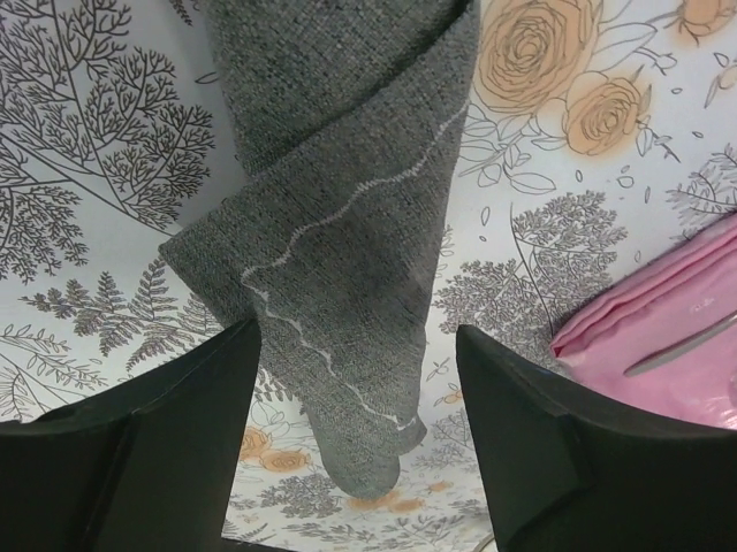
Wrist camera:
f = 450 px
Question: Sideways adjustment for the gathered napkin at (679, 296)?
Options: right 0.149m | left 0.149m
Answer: right 0.149m

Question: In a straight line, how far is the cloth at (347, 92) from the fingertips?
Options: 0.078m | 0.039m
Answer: 0.078m

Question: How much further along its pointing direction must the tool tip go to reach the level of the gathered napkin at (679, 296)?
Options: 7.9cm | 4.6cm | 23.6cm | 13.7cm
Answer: 4.6cm

